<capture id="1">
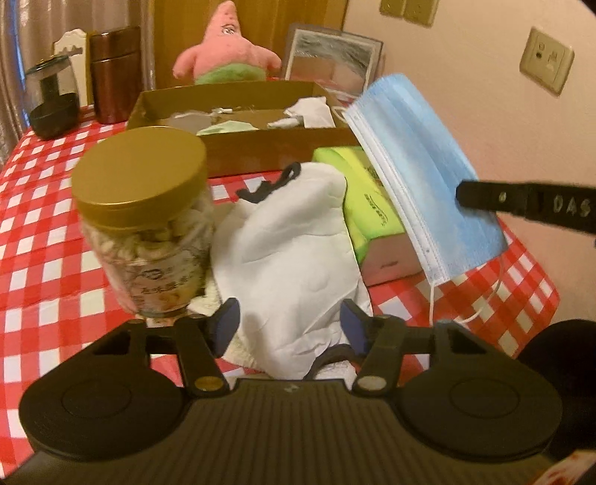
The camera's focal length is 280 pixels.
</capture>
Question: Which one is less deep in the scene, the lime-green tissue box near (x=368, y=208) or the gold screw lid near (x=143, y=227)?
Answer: The gold screw lid is nearer.

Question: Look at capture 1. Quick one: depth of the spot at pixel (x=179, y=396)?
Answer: 5.3 centimeters from the camera.

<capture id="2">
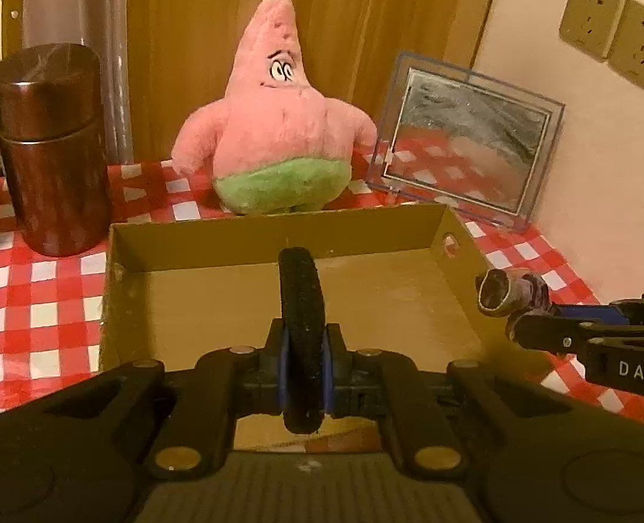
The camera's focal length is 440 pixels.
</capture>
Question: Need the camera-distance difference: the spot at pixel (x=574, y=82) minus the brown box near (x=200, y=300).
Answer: My estimate is 6.2 centimeters.

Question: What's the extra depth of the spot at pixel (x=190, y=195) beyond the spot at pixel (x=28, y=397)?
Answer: It's 19.5 centimeters farther away.

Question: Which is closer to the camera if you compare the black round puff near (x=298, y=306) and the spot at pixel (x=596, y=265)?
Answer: The black round puff near (x=298, y=306) is in front.

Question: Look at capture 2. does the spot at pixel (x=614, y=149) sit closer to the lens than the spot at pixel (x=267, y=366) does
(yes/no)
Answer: no

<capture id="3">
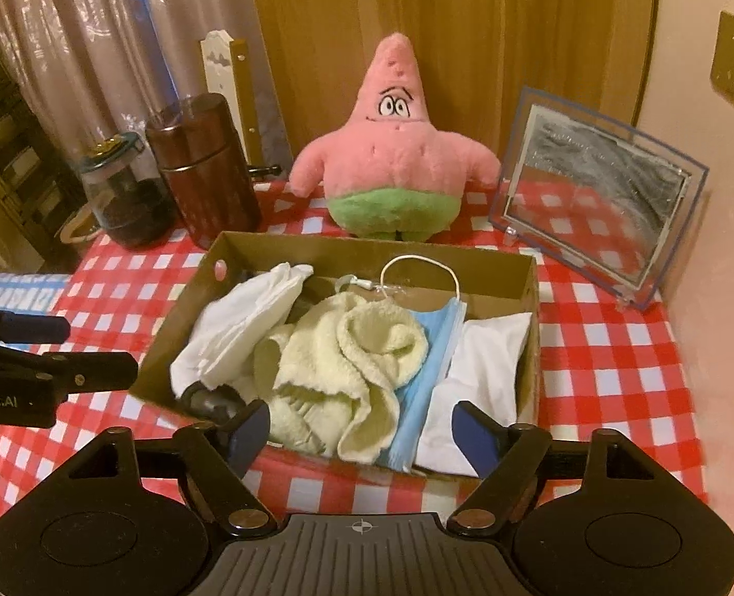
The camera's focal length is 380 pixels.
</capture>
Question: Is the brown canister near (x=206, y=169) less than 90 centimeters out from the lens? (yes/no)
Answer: yes

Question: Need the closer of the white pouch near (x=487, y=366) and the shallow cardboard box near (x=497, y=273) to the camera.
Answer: The white pouch, I think.

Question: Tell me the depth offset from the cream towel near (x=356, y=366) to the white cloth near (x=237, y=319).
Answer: Around 4.5 centimeters deeper.

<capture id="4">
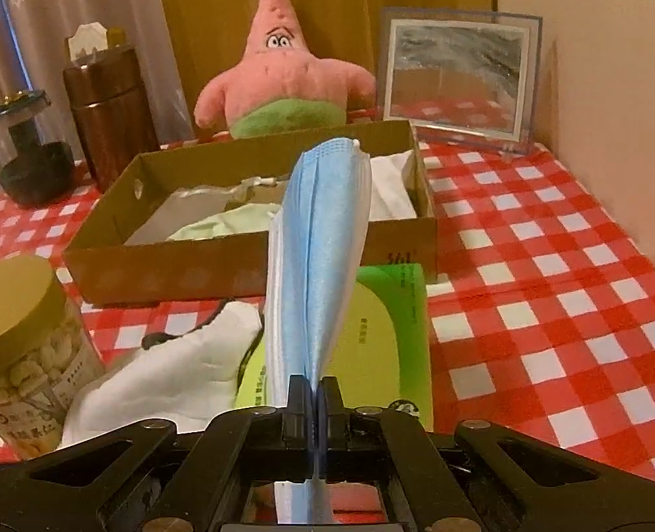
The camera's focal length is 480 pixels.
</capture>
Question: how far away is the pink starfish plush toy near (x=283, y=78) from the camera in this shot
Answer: Its depth is about 53.2 centimeters.

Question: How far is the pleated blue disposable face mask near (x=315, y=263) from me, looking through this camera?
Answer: I'd say 14.0 centimeters.

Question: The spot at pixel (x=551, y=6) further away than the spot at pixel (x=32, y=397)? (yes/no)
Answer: yes

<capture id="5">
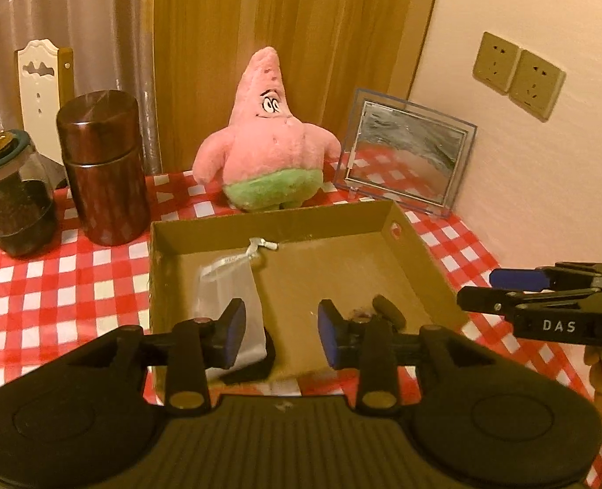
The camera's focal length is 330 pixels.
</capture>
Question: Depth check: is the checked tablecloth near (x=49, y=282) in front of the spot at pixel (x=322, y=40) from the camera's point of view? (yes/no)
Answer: yes

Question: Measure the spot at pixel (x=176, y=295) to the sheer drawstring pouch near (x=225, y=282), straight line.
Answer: Just about 6.0 centimeters.

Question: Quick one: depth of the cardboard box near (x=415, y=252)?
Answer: I'd say 40.1 centimeters.

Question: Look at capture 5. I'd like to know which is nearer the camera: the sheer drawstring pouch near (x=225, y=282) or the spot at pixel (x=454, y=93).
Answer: The nearer one is the sheer drawstring pouch near (x=225, y=282).

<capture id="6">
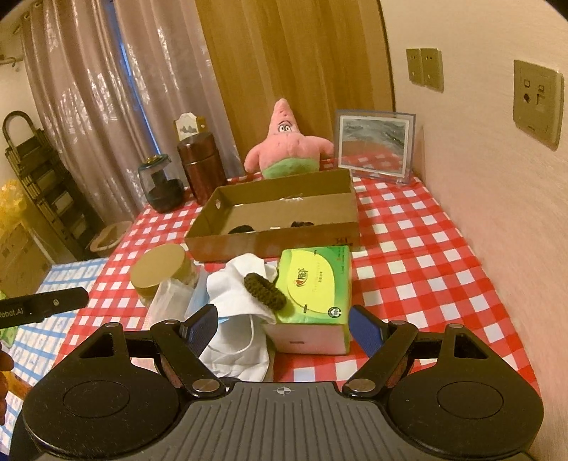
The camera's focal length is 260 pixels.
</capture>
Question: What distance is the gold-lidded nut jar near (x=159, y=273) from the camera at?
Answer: It's roughly 30.3 centimeters from the lens.

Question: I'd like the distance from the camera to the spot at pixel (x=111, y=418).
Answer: The depth is 3.8 centimeters.

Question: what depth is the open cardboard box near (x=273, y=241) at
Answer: That's 43.7 centimeters.

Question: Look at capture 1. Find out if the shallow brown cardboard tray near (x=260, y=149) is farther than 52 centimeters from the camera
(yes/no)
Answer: no

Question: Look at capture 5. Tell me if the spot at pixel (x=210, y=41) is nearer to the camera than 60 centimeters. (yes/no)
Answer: yes

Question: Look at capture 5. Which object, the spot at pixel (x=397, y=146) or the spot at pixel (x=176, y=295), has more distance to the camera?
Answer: the spot at pixel (x=397, y=146)

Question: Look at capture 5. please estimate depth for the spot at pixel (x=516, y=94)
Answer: 37.0 centimeters.

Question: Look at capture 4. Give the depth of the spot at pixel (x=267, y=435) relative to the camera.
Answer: About 9.3 centimeters from the camera.

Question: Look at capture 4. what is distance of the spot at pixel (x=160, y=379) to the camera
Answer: I'd estimate 24.5 centimeters.

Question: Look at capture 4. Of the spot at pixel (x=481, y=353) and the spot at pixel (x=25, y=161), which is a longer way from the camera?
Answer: The spot at pixel (x=25, y=161) is the farther one.

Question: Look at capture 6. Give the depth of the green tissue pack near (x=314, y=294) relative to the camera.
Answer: 28.2 centimeters.

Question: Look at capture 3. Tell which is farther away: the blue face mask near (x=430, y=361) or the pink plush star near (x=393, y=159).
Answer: It's the pink plush star.

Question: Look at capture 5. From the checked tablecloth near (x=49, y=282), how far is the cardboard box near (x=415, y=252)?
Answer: My estimate is 46.4 centimeters.

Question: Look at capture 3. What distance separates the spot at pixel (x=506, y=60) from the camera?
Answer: Estimated at 36.2 centimeters.

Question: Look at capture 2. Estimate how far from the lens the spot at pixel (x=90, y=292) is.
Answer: Somewhere near 35.2 centimeters.

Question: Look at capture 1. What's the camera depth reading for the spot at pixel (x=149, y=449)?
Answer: Depth: 3.6 centimeters.

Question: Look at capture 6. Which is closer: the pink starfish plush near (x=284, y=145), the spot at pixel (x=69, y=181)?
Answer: The pink starfish plush near (x=284, y=145) is closest.

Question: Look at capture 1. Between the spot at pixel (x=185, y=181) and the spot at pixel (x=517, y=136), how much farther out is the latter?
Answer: By about 16.6 centimeters.

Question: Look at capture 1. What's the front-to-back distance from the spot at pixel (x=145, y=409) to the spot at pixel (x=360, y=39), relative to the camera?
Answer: I'd say 41.9 centimeters.

